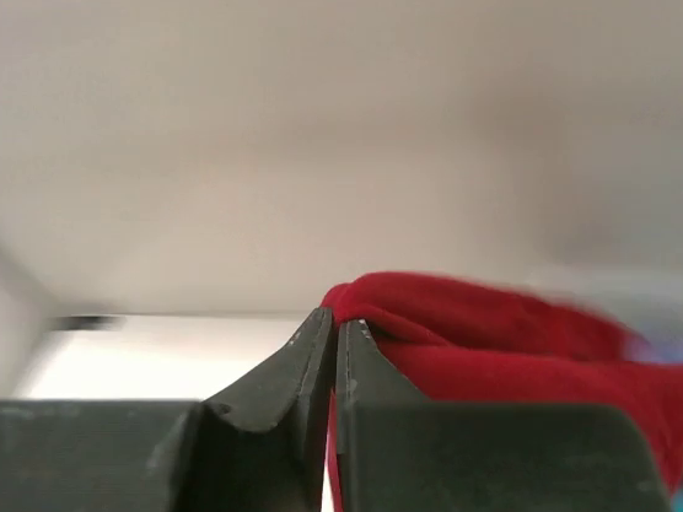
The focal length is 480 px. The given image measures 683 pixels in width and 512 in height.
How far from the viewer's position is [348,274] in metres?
0.715

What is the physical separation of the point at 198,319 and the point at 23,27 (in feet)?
1.693

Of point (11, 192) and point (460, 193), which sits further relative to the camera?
point (11, 192)

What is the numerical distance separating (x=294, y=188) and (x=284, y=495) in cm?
55.0

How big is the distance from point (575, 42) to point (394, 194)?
24.4 centimetres

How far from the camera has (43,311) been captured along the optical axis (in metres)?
0.980

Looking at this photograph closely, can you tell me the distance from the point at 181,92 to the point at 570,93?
1.288 feet

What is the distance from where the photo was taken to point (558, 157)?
19.74 inches

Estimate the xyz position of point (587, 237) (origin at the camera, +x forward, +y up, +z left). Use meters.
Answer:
(0.579, 0.023, -0.302)

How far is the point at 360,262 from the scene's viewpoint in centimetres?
68.8

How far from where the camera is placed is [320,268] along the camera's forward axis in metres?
0.713

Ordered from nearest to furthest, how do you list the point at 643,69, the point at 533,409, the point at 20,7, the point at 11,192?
the point at 533,409 < the point at 643,69 < the point at 20,7 < the point at 11,192

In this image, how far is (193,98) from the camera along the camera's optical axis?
1.712 ft

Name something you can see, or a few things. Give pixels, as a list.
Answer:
- red t-shirt (504,349)

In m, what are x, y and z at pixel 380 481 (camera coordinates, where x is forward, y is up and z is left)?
(0.032, -0.015, -0.003)

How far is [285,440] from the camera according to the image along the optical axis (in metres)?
0.063

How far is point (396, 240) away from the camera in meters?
0.640

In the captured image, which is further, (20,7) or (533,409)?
(20,7)
